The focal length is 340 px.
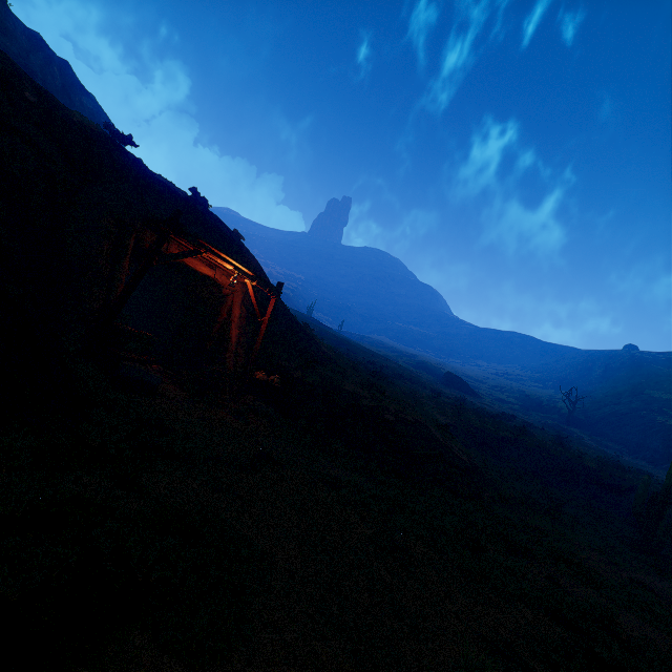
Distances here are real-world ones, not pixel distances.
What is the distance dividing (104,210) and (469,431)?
21.7 metres

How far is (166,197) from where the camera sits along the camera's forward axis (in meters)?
14.5

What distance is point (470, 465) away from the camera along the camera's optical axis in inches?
521

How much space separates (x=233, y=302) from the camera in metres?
14.5

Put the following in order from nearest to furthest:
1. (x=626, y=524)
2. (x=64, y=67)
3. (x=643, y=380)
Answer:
(x=626, y=524), (x=64, y=67), (x=643, y=380)

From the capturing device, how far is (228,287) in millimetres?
14344

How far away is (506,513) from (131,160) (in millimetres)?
19387

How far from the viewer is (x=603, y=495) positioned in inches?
774

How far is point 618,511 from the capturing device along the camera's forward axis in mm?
18625

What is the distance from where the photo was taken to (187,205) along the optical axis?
50.4 ft

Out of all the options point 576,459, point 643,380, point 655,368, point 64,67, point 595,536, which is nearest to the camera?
point 595,536

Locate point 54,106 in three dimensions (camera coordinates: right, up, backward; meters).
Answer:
(-9.78, 7.96, -11.66)

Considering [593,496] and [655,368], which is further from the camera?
[655,368]

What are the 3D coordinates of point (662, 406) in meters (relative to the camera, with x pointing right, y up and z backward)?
(50.03, -10.88, -51.56)

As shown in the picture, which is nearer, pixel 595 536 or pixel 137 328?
pixel 595 536

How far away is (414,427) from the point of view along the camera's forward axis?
43.3 ft

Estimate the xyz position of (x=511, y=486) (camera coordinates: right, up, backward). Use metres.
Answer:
(7.72, -6.62, -14.76)

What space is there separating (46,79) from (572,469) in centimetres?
5349

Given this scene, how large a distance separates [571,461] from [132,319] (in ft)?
94.7

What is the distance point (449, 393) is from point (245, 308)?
33.6 meters

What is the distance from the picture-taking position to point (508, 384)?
73.4m

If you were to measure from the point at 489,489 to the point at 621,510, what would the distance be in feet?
40.8

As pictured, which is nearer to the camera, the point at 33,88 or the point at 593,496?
the point at 33,88
